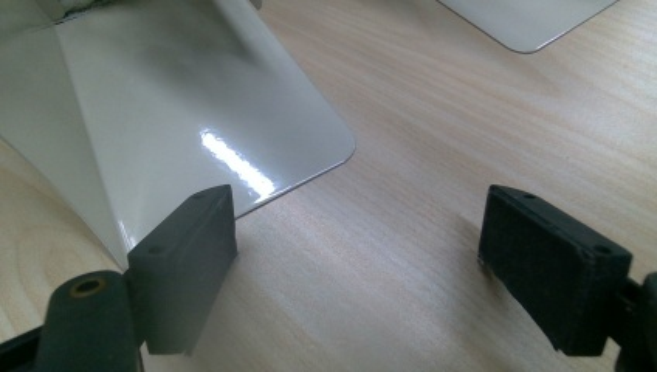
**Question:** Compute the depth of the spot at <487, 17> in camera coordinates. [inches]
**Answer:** About 6.2 inches

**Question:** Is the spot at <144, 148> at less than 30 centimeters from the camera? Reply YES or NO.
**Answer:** YES

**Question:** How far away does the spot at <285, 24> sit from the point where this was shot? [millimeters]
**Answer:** About 158 millimeters

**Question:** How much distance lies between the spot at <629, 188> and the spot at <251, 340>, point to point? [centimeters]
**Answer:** About 13.2 centimeters

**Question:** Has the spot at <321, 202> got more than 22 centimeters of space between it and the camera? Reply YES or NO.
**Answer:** NO

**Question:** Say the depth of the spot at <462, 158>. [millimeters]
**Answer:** About 120 millimeters

